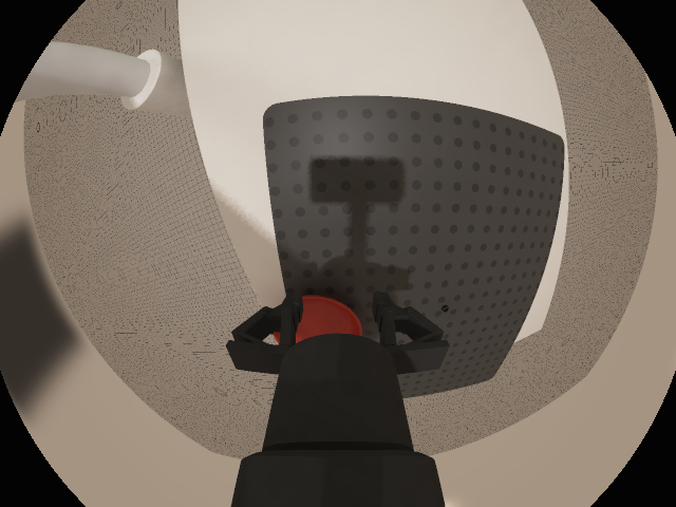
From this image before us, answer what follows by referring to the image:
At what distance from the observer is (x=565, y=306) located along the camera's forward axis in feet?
3.896

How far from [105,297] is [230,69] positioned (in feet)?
8.111

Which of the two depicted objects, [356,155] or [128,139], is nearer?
[356,155]

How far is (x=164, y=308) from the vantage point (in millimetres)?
1232

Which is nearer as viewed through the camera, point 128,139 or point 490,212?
point 490,212

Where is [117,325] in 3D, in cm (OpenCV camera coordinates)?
(-229.4, 75.4, 141.1)

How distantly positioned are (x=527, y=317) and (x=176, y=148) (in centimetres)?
142.1

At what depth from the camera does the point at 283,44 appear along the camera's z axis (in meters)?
0.159

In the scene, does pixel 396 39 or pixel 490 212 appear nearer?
pixel 396 39

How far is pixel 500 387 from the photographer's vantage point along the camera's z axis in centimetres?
160.8

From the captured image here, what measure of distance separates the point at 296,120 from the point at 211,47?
16.1cm

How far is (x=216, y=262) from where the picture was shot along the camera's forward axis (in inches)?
41.82

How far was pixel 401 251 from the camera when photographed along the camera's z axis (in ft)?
0.828

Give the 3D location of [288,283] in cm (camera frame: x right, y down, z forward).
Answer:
(-6.2, 3.8, 27.3)

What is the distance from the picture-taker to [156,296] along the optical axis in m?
1.189

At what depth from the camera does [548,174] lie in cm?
19.9

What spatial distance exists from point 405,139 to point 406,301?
7.81 inches
